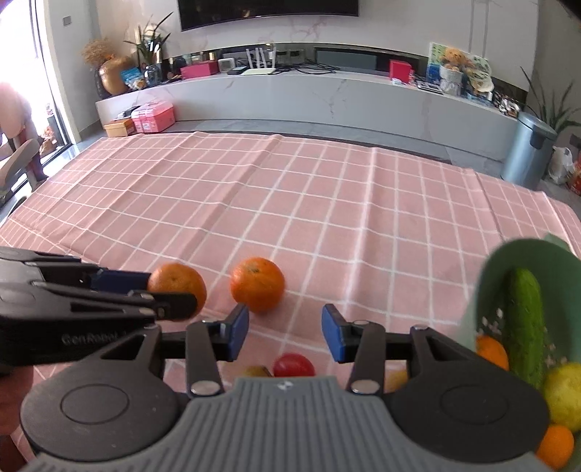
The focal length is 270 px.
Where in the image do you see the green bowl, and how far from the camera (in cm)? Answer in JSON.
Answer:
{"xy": [490, 268], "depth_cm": 14.0}

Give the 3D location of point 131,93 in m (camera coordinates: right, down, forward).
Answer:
(-1.209, -1.184, 1.622)

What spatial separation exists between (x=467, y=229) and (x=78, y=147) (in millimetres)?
2743

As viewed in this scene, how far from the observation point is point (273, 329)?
0.201m

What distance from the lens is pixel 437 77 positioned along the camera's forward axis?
1193mm

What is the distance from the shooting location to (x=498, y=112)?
3.369 feet

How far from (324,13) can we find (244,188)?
4.809 feet

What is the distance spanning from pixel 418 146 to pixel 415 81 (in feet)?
1.393

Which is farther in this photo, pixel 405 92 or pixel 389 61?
pixel 389 61

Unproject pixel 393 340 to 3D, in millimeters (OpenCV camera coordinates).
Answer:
(38, 34, 88)

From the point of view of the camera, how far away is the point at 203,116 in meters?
1.648

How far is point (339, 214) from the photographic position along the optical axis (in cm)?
29.2

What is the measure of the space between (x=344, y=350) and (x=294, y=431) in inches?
2.20

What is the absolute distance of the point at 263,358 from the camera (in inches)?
7.25

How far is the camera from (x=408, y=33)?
1090mm

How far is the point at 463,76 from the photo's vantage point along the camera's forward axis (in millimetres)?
1092

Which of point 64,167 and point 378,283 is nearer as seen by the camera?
point 378,283

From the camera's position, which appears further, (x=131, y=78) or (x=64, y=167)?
(x=131, y=78)
